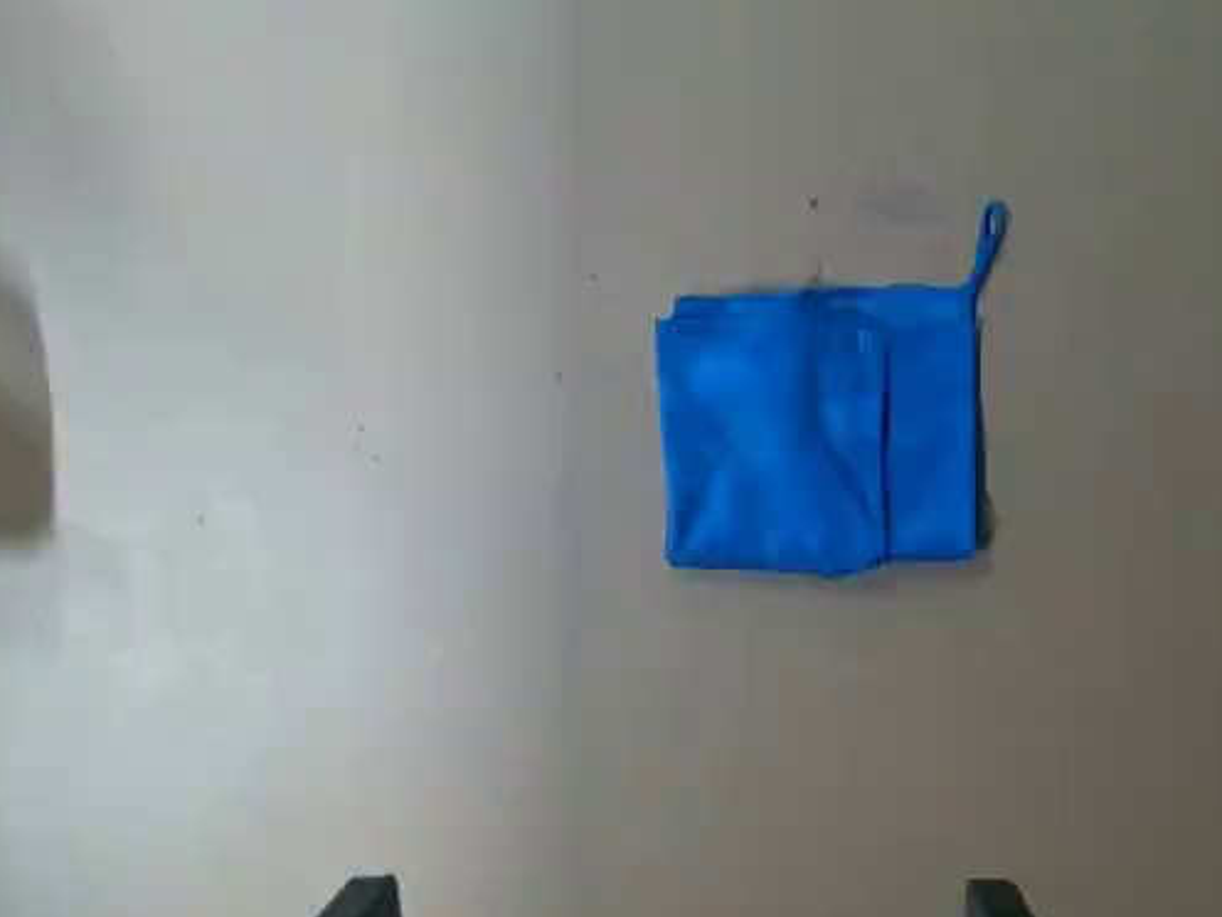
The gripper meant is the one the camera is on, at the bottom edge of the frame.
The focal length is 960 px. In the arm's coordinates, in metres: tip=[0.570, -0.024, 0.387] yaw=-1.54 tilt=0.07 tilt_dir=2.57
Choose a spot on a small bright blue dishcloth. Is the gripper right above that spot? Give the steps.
Small bright blue dishcloth: pixel (824, 452)
Spot straight below the gripper: (755, 536)
Offset right in the image ≈ 0.036 m
Offset up in the image ≈ 0.045 m
Image right, in the arm's axes = (cos(yaw), sin(yaw)) = (cos(-1.54), sin(-1.54)) = (0.031, -1.000)
Image up, in the arm's axes = (-sin(yaw), cos(yaw)) = (1.000, 0.031)
Move = offset right · image right + offset up · image up = 0.036 · (0.031, -1.000) + 0.045 · (1.000, 0.031) = (0.046, -0.035) m
Target = tip + move = (0.570, -0.024) + (0.046, -0.035) = (0.616, -0.059) m
Distance to move = √(0.046² + (-0.035)²) = 0.058 m
Lined up (within 0.02 m)? 0.058 ≥ 0.02, so no
